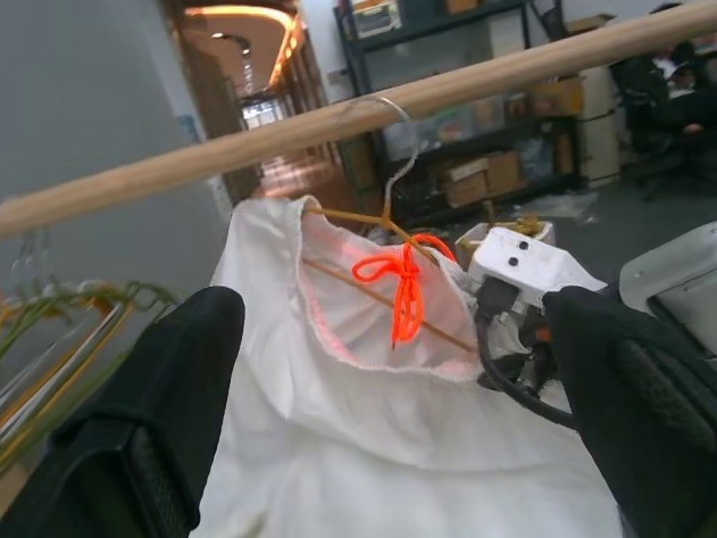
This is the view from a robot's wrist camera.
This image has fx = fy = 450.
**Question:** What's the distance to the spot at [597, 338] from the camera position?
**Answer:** From the lens, the spot at [597, 338] is about 79 millimeters away.

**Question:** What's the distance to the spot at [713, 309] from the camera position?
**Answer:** From the lens, the spot at [713, 309] is about 228 millimeters away.

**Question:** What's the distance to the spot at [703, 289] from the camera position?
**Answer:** From the lens, the spot at [703, 289] is about 230 millimeters away.

